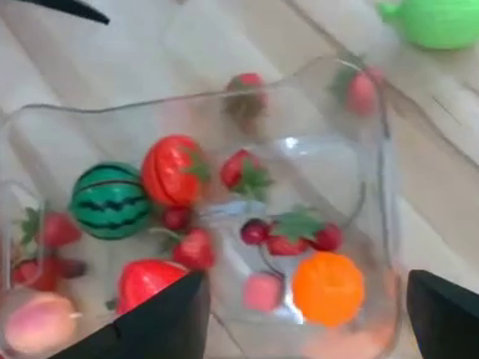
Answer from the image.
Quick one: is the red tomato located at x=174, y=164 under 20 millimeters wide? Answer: no
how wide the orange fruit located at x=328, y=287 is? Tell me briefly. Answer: To fit around the orange fruit located at x=328, y=287, the fingers should spread 49 millimeters.
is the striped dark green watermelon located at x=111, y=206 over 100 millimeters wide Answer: no
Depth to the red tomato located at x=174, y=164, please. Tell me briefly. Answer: The z-distance from the camera to the red tomato located at x=174, y=164 is 295 millimeters.
